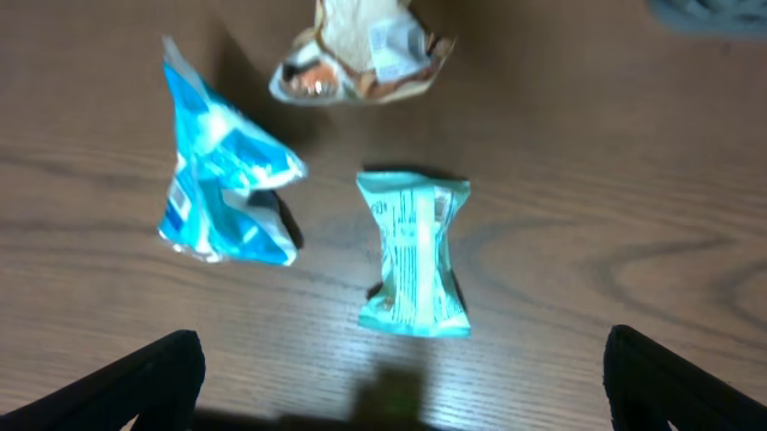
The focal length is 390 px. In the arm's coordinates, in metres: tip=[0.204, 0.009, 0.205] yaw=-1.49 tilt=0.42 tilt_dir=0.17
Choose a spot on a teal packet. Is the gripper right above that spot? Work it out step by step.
Teal packet: pixel (414, 253)
Where the gripper would land: (394, 255)
Gap right in the picture ≈ 0.014 m
Gap up in the picture ≈ 0.001 m
Picture right, in the arm's axes = (cos(yaw), sin(yaw)) = (cos(-1.49), sin(-1.49)) = (0.081, -0.997)
Picture up, in the arm's axes = (-sin(yaw), cos(yaw)) = (0.997, 0.081)
Move = gap right × picture right + gap up × picture up = 0.014 × (0.081, -0.997) + 0.001 × (0.997, 0.081) = (0.002, -0.014) m
Target = tip + move = (0.204, 0.009) + (0.002, -0.014) = (0.206, -0.005) m
Length of the move = √(0.002² + (-0.014)²) = 0.014 m
Lined up (within 0.02 m)? 0.014 < 0.02, so yes
